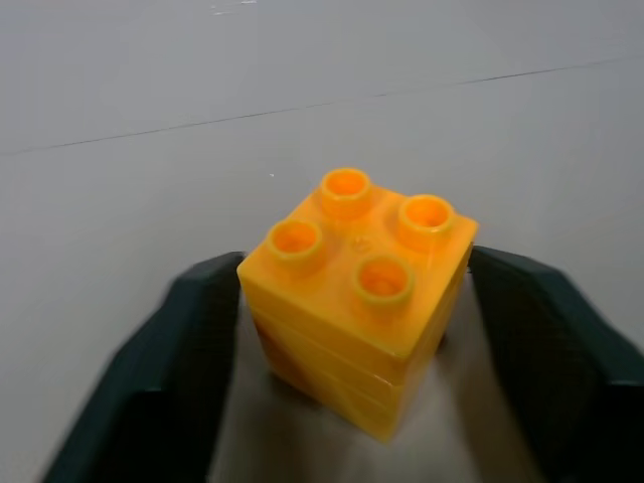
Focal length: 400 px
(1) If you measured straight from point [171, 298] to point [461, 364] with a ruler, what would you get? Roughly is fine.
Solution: approximately 3 inches
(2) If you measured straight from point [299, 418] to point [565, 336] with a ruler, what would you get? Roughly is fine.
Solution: approximately 2 inches
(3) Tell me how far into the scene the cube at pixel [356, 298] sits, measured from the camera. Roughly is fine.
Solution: approximately 3 inches
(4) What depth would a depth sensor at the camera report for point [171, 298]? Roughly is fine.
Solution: approximately 3 inches
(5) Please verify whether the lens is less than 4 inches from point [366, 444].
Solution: yes
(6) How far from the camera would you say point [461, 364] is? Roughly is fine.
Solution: approximately 4 inches
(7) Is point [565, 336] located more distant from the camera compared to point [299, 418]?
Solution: no
